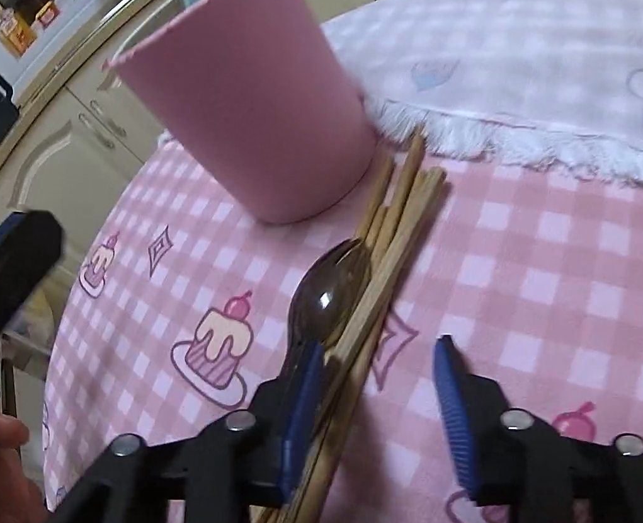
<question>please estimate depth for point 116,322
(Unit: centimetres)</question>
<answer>Close to 22.2 cm.</answer>
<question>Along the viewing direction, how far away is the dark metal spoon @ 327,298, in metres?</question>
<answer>It's 0.146 m away.</answer>
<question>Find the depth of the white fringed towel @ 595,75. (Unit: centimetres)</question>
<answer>The depth is 14.1 cm.</answer>
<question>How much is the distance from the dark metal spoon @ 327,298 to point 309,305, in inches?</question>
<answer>It's about 0.3 in.</answer>
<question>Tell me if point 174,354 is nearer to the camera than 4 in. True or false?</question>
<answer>False</answer>
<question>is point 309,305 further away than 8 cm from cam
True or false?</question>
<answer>True</answer>
